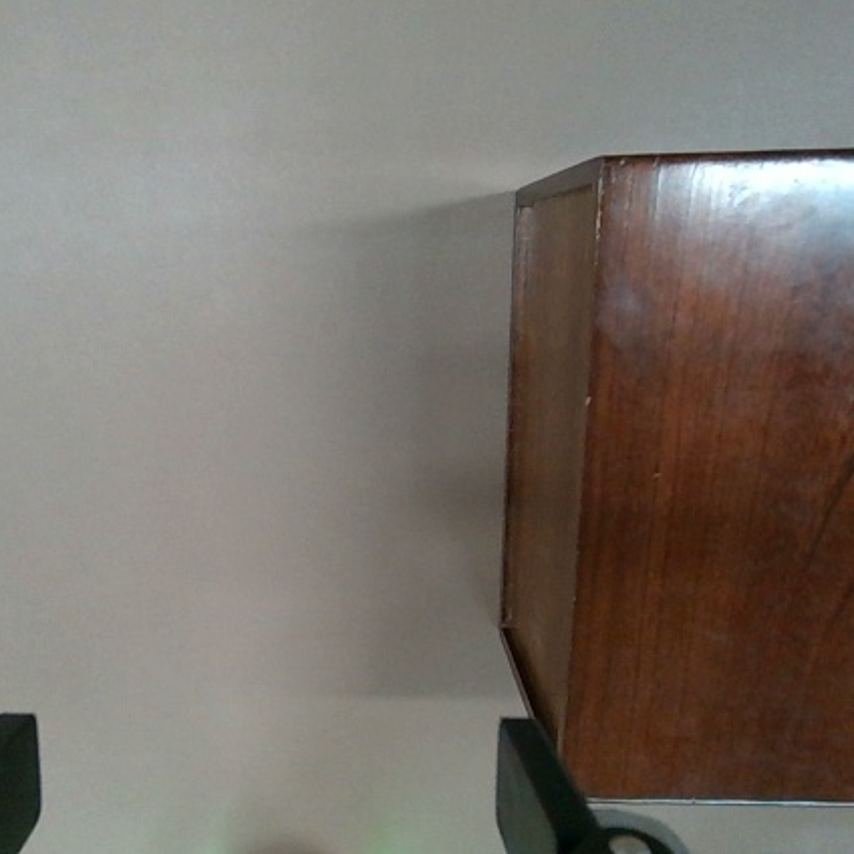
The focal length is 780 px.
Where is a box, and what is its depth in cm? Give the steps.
Location: (754, 476)
Endpoints: (728, 156), (728, 798)
Size in pixels = 798 - 156 = 642 px
Real size ~ 33.9 cm
Depth = focal length * real size / size in pixels = 780 * 33.9 / 642 = 41.2 cm
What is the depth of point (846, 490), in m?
0.385
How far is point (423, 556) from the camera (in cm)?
63.1
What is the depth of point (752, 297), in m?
0.365
